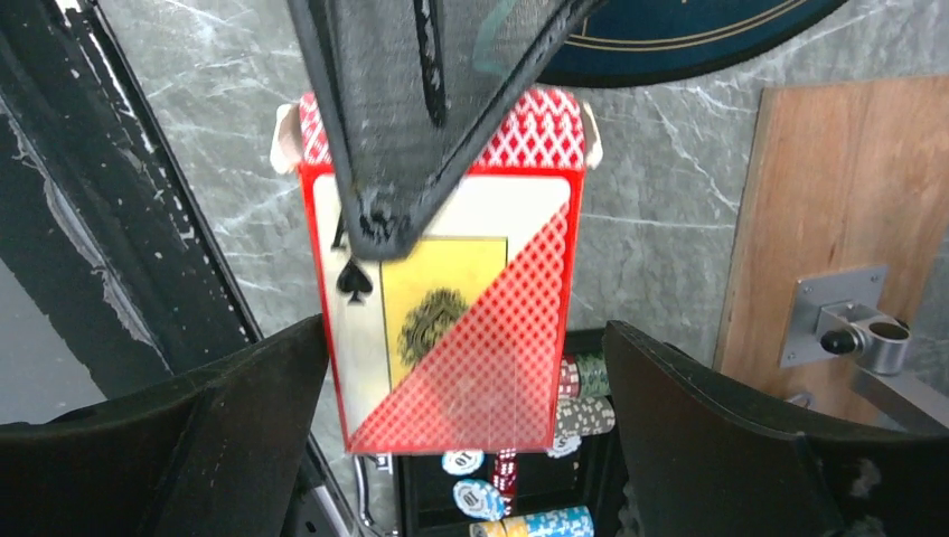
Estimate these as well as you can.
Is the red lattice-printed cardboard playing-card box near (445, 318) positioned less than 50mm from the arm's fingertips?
Yes
